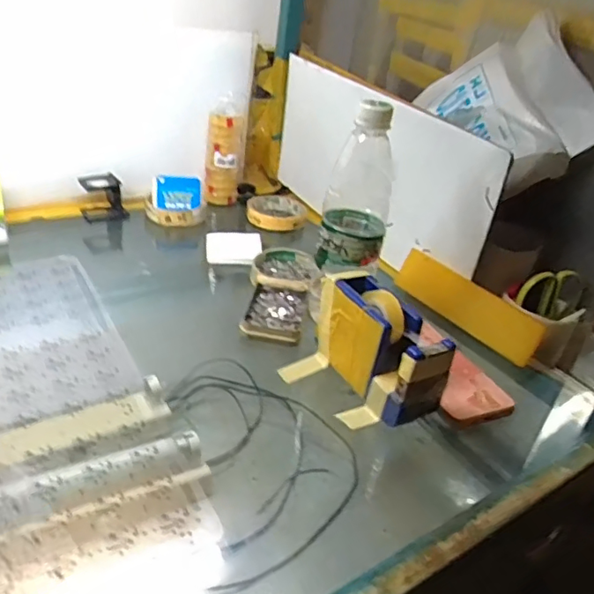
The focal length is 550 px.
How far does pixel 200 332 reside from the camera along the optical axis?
0.826m

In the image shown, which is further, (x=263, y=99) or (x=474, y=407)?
(x=263, y=99)

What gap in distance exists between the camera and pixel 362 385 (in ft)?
1.600

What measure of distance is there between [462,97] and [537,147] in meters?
0.138

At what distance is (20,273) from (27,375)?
0.180 meters

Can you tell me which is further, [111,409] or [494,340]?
[494,340]

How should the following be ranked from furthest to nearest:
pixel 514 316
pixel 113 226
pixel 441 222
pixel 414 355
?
pixel 113 226 > pixel 441 222 > pixel 514 316 > pixel 414 355

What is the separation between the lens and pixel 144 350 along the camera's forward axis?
791mm

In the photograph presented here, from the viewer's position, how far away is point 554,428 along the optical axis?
0.601 meters

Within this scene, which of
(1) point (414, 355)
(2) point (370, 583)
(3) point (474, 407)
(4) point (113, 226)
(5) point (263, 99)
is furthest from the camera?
(5) point (263, 99)

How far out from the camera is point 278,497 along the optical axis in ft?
1.948

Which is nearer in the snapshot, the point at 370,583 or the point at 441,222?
the point at 370,583

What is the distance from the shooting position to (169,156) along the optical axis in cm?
80.7

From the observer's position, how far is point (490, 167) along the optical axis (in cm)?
57.6

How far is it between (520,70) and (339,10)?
46.8 cm

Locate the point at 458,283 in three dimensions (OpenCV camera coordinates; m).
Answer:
(0.186, -0.016, 0.635)

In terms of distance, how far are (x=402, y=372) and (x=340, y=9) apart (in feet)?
2.704

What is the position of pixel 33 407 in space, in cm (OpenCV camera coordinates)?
(-20.5, 8.6, 42.9)

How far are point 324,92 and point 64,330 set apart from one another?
1.564 ft

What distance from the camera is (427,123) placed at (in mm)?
634

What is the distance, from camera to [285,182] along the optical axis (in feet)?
3.055

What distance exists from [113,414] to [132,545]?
11.8 cm

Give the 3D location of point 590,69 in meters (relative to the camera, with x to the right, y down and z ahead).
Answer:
(0.330, -0.255, 0.619)
